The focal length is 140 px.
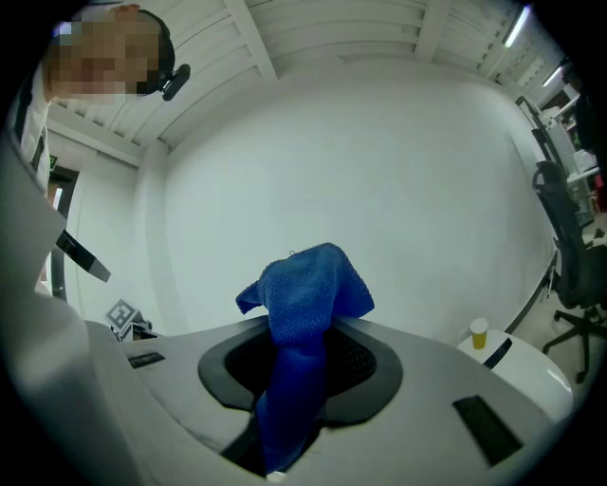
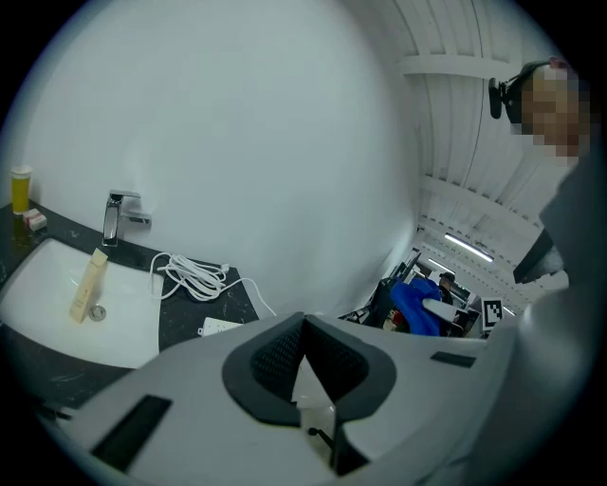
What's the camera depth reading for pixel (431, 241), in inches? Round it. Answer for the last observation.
About 168 inches from the camera.
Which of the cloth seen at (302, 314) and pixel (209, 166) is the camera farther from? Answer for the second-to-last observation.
Pixel (209, 166), I'd say.
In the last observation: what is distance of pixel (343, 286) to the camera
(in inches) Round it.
87 inches, roughly.
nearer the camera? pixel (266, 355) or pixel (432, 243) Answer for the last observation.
It's pixel (266, 355).
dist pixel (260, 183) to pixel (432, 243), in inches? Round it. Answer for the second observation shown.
Around 241 inches.
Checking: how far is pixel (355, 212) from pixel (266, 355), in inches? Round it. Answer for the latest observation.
That's roughly 60 inches.
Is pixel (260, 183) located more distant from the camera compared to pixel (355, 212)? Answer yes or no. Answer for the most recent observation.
no
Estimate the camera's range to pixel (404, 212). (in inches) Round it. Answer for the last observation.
100 inches, roughly.
